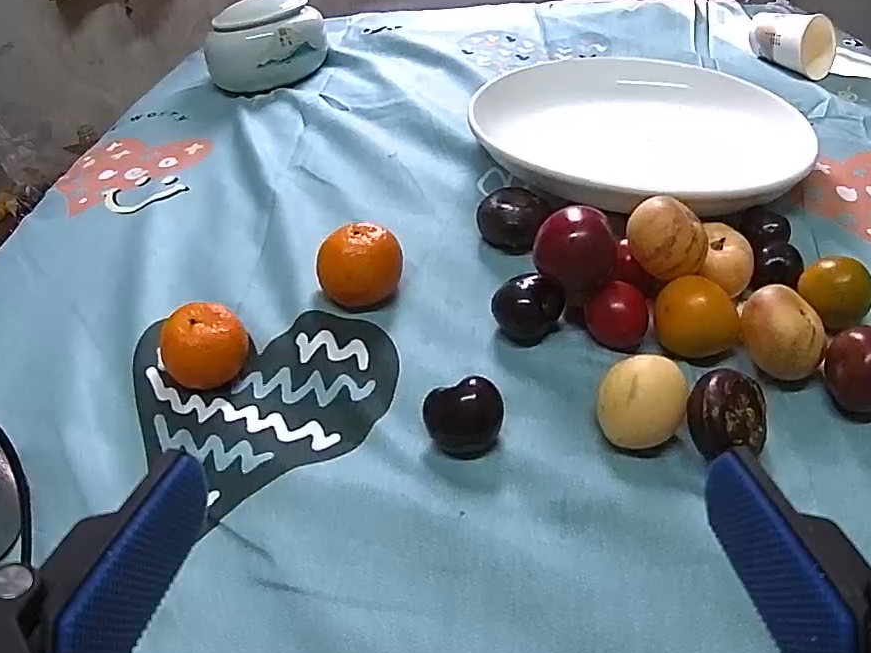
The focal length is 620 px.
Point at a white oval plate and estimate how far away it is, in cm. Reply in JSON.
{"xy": [596, 131], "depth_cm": 45.5}
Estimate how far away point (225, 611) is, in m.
0.190
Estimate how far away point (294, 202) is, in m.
0.412
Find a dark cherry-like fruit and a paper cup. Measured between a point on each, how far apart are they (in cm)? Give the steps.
Dark cherry-like fruit: at (463, 416), depth ≈ 23.9 cm
Paper cup: at (796, 41), depth ≈ 52.5 cm
Gap across the image ≈ 45.3 cm
Depth gap = 52.5 - 23.9 = 28.6 cm
Straight-line distance = √(gap across the image² + depth gap²) = √(45.3² + 28.6²) = 53.6 cm
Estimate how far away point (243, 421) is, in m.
0.263
